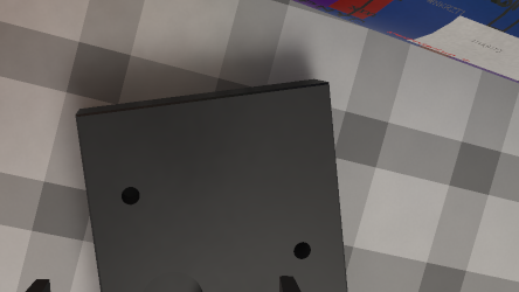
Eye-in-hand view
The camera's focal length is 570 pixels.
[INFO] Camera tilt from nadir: 17 deg
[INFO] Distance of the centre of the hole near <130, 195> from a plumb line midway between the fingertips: 0.6 inches
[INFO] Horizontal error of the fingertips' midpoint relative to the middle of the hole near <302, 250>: 1.4 inches
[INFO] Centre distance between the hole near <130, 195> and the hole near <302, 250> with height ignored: 1.7 inches
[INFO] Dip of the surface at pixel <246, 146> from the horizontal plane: 0 deg
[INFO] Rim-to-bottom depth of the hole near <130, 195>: 0.3 inches
